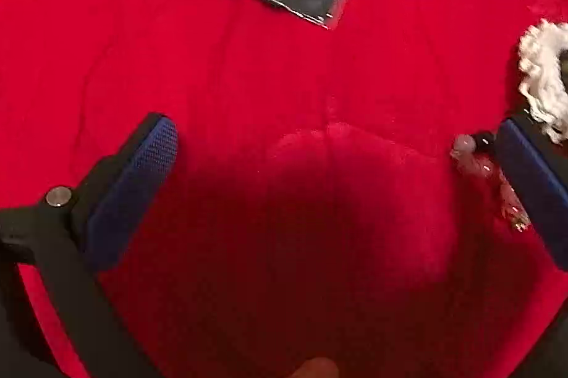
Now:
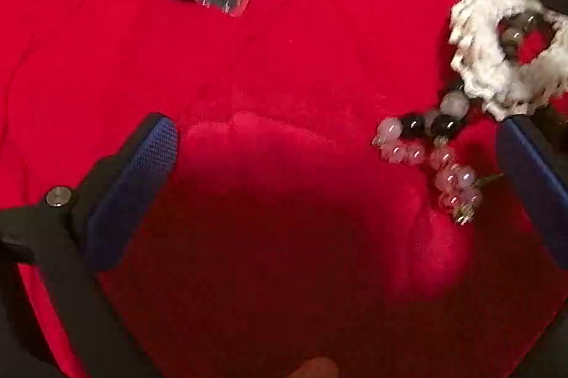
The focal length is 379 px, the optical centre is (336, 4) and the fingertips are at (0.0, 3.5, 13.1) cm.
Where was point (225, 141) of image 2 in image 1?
[321, 148]
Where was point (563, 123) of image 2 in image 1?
out of view
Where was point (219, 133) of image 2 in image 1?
[315, 141]
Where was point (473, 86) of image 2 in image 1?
[538, 112]
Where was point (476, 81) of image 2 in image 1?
[540, 107]
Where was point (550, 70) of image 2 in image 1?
out of view
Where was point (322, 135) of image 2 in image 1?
[408, 147]
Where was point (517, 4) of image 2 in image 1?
out of view
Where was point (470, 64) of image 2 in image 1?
[535, 91]
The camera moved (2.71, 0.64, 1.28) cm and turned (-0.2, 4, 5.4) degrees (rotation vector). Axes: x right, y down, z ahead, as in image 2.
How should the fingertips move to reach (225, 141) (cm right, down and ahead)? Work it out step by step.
In image 1: (321, 148)
Lens distortion: too large to triangulate
Depth ≈ 11.7 cm
Right of the camera ≈ -3.7 cm
Down from the camera ≈ 4.6 cm
Offset = (right, down, depth) - fingertips = (-3.7, 4.6, 11.7) - (0.0, 3.5, 13.1) = (-3.7, 1.1, -1.4) cm
Would the fingertips close on that exact spot? maybe
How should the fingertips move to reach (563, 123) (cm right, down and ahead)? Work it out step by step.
In image 1: out of view, so can't triangulate
Depth ≈ 12.4 cm
Right of the camera ≈ 8.9 cm
Down from the camera ≈ 4.6 cm
Offset = (right, down, depth) - fingertips = (8.9, 4.6, 12.4) - (0.0, 3.5, 13.1) = (8.9, 1.1, -0.7) cm
Would the fingertips close on that exact spot? no
